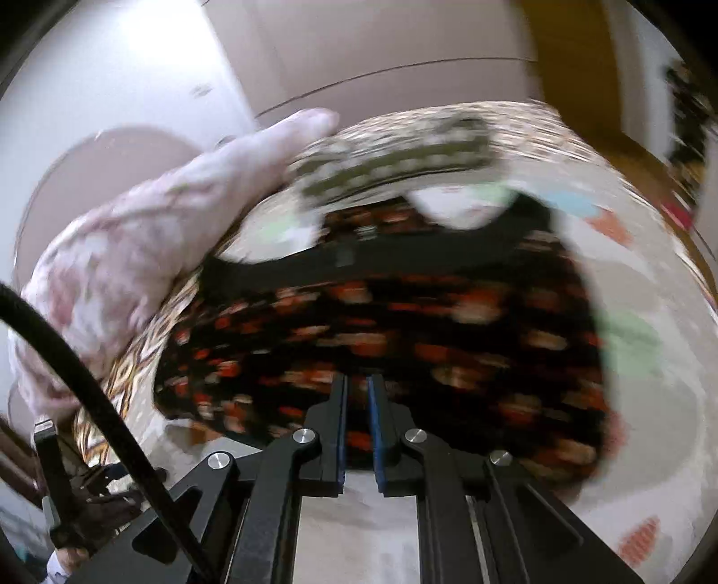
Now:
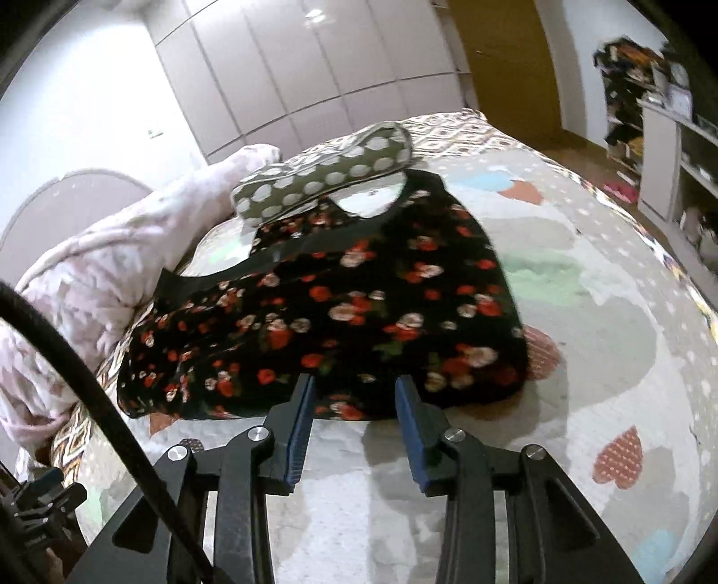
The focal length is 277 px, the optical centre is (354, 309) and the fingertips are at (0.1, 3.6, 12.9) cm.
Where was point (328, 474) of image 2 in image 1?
[384, 527]
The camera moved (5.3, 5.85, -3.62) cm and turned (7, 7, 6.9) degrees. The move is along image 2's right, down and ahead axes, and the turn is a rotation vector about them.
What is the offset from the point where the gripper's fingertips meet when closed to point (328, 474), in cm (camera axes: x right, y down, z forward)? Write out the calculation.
Match in image 1: (384, 527)
Lens distortion: too large to triangulate
Depth by eye ~ 17.5 cm
Right of the camera ~ -1.9 cm
Down from the camera ~ 12.0 cm
From the fingertips = (right, down, depth) - fingertips = (-1.9, 12.0, 17.5) - (0.1, 3.6, 12.9) = (-2.0, 8.4, 4.6) cm
Between the fingers? no
